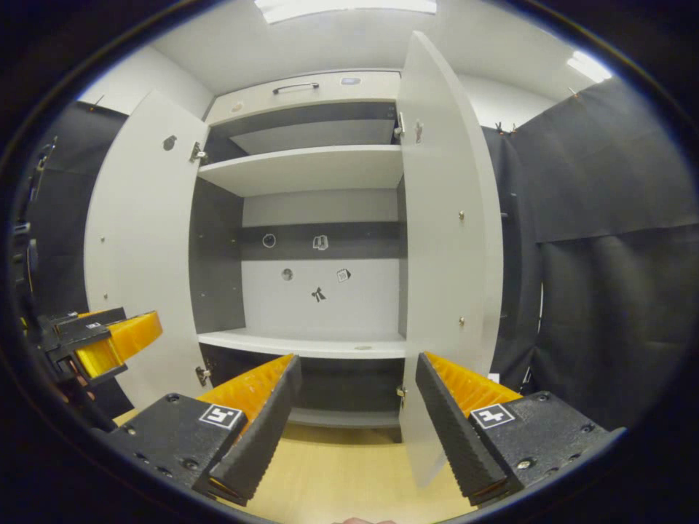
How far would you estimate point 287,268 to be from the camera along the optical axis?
703 millimetres

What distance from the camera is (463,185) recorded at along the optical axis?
16.1cm

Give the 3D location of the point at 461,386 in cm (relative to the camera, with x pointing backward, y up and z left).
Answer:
(-9.7, -7.4, -5.9)

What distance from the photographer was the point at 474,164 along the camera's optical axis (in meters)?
0.14

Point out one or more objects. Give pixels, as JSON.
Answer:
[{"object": "cabinet", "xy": [317, 87]}]

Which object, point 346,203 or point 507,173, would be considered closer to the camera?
point 346,203

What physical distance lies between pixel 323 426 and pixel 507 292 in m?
0.90

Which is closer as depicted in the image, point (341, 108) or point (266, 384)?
point (266, 384)

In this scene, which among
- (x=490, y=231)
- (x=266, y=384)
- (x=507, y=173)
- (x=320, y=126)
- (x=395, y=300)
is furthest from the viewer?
(x=507, y=173)

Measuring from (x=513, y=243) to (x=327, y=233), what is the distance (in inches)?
31.46

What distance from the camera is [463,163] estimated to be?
154mm

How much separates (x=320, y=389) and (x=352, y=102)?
0.84 meters

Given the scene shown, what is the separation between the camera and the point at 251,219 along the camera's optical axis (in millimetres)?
707

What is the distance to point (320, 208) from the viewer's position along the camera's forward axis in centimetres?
68.5

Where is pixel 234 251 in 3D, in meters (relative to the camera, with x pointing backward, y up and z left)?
(-0.667, 0.039, 0.358)

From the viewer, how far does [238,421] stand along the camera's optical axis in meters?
0.06

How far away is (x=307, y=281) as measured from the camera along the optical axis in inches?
27.50

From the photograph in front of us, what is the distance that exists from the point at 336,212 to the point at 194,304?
19.24 inches
